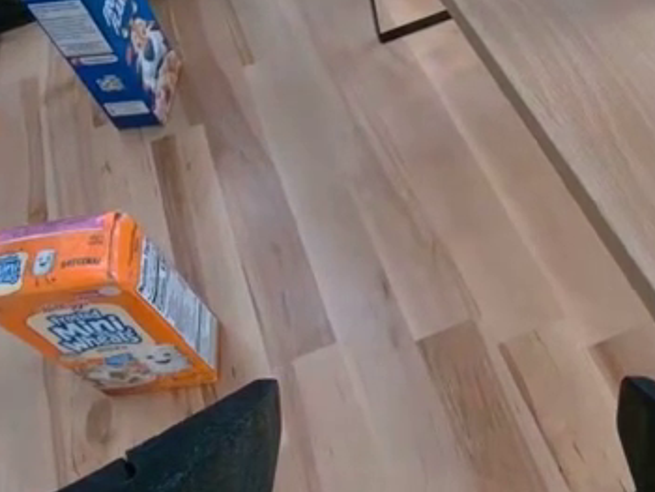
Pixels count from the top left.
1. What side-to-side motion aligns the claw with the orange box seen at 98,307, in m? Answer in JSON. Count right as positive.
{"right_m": -0.155}
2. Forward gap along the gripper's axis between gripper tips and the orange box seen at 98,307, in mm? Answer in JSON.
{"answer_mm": 173}
